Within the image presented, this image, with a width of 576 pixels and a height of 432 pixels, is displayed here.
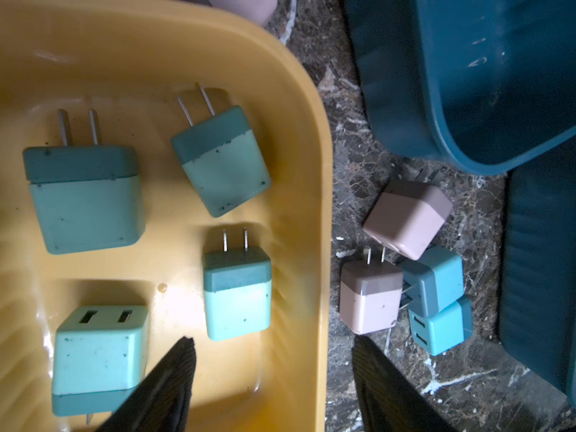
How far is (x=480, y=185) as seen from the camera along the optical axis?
0.239m

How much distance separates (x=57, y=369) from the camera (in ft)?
0.378

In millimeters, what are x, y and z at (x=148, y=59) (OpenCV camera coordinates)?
(-61, -64, 100)

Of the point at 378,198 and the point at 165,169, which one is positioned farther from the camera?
the point at 378,198

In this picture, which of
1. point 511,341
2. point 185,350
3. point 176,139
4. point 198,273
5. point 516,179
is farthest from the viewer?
point 511,341

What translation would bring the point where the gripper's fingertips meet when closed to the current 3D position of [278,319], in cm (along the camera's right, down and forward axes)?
(0.0, 1.8, 7.3)

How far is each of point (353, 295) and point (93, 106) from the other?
0.196 meters

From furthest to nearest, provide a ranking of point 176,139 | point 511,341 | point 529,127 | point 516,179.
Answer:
point 511,341 > point 516,179 > point 529,127 > point 176,139

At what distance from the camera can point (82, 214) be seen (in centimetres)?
10.7

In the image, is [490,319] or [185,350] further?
[490,319]

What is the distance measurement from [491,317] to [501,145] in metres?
0.205

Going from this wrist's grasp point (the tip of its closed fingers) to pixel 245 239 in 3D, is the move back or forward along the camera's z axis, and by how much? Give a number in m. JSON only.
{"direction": "forward", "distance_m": 0.052}

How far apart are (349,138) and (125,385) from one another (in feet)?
0.652

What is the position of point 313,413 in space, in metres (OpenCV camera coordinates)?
(0.013, 0.099, 0.133)

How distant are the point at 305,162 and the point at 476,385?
0.344 meters

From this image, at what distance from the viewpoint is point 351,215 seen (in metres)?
0.193

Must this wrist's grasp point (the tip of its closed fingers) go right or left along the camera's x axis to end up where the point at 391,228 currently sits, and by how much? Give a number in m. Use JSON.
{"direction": "right", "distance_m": 0.078}

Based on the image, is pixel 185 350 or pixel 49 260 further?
pixel 49 260

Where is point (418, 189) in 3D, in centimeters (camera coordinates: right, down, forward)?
(8.9, -1.7, 17.3)

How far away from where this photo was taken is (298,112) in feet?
0.354

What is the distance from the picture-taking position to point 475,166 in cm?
13.6

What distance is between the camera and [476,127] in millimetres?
209

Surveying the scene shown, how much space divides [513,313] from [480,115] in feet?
0.633

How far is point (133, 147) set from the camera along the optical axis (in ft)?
0.429

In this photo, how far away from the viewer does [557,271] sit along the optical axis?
0.228 m

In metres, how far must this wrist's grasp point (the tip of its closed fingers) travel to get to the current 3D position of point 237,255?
0.068

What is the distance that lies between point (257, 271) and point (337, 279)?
0.269 feet
